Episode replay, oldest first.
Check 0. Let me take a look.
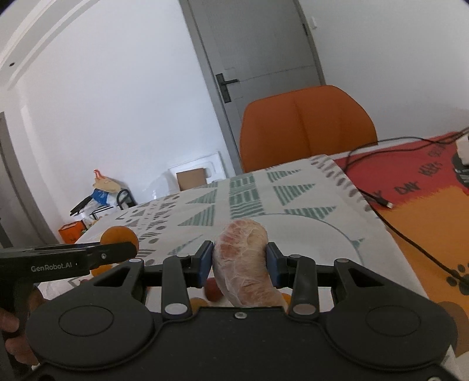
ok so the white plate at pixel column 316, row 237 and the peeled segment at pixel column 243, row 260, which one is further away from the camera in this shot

The white plate

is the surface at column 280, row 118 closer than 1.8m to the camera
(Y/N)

Y

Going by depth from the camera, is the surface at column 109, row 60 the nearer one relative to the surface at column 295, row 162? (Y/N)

N

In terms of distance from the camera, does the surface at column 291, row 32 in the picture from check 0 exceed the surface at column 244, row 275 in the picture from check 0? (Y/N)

Y

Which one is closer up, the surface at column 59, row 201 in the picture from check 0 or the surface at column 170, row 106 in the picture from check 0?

The surface at column 170, row 106 in the picture from check 0

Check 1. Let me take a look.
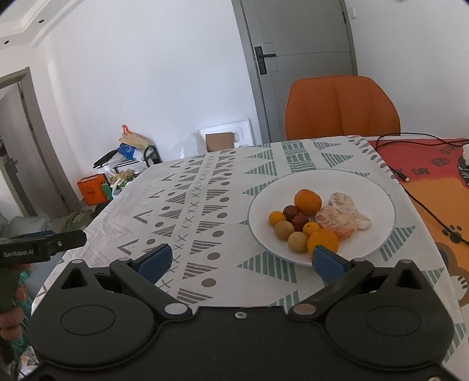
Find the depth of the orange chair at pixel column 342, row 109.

0.769m

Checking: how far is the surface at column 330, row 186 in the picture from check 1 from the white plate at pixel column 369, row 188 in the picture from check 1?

0.069m

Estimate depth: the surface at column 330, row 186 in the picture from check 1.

0.350m

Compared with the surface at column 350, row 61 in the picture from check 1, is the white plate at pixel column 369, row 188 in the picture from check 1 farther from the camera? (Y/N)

N

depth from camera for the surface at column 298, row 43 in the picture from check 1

1.368m

